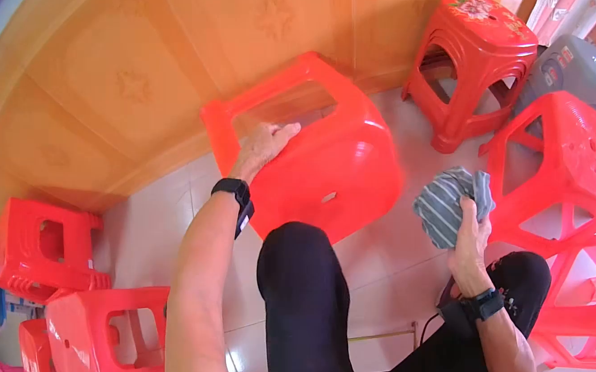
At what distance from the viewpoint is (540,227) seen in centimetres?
76.2

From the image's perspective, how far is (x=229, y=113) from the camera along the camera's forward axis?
26.49 inches

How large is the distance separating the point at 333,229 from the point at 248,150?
24.2cm

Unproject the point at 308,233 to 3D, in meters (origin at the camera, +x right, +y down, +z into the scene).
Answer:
(0.016, 0.072, 0.413)

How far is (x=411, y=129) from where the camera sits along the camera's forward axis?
1.008 meters

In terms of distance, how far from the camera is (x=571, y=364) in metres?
0.379

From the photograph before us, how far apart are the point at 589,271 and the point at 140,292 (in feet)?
4.747

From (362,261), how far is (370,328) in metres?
0.212

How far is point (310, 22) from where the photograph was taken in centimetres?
69.8

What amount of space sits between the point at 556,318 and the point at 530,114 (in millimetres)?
590

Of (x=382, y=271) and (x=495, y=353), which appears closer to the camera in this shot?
(x=495, y=353)

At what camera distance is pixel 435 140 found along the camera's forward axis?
876mm

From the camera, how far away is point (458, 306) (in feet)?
1.008

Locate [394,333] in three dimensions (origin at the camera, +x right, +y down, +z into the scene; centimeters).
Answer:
(26.8, 42.9, 68.4)

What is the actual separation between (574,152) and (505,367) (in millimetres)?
489

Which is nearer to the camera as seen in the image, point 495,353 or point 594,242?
point 495,353

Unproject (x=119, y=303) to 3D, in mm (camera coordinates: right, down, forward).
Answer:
(-441, 249, 512)

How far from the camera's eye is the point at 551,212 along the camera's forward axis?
2.297ft

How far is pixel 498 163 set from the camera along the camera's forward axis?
2.241 feet

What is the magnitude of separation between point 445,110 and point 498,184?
0.947 feet
